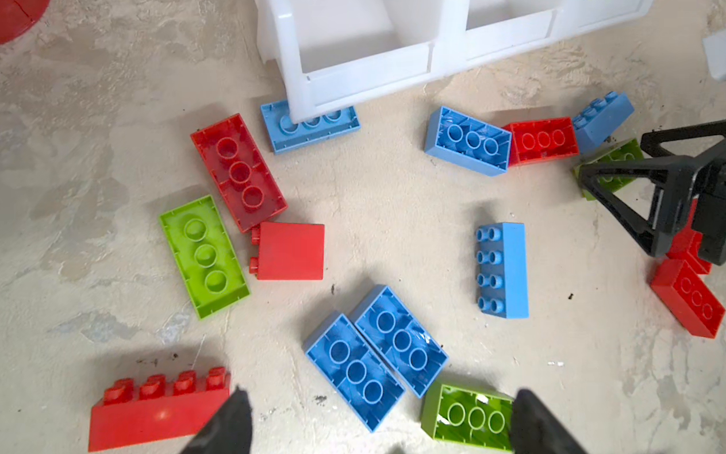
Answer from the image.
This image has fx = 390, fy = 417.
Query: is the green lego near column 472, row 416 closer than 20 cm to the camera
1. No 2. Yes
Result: 1.
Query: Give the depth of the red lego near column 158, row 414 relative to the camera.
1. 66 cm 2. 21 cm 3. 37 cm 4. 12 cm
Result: 2.
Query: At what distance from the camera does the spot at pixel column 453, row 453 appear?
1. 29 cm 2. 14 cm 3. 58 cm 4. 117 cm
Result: 1.
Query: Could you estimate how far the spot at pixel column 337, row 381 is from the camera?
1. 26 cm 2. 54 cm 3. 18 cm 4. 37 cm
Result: 1.
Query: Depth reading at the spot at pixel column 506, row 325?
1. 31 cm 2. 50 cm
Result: 1.
